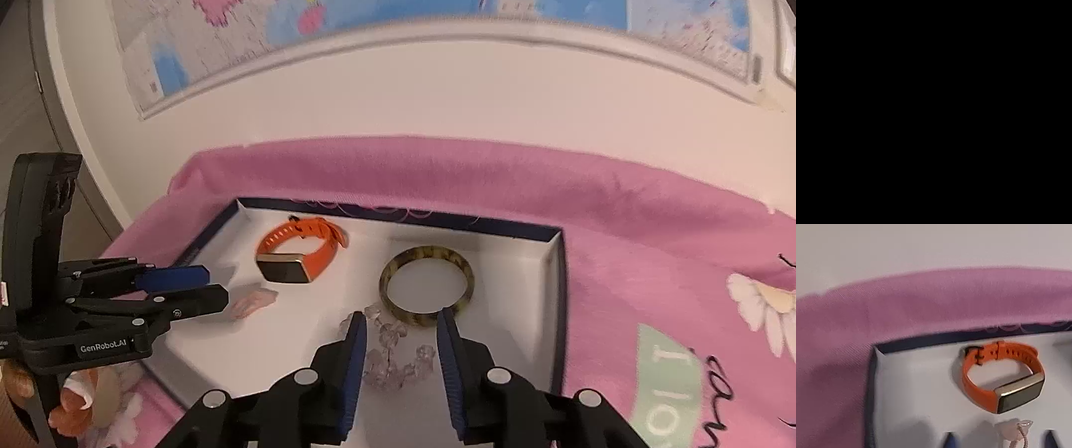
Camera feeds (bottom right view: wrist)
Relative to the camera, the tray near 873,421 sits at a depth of 15 cm.
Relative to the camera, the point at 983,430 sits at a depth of 15 cm.
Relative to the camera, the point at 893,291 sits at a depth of 26 cm.
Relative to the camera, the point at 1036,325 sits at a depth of 20 cm.
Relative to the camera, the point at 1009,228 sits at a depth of 24 cm.
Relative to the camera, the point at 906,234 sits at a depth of 24 cm.
